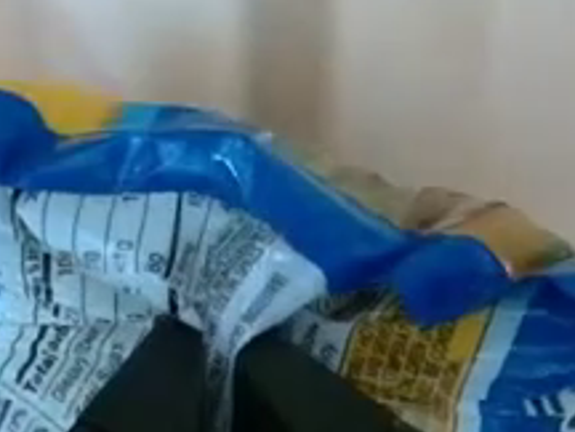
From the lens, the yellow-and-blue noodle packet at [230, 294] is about 10.1 cm away.
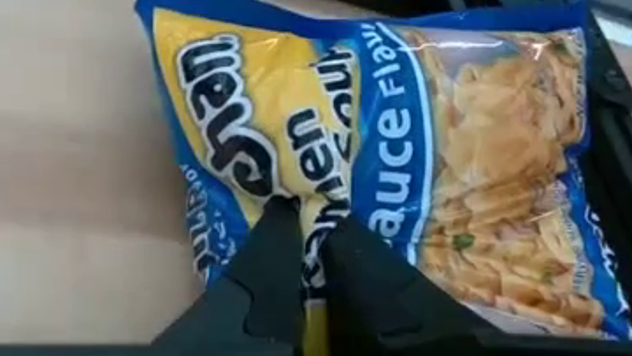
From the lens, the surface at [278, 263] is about 7.9 cm away.
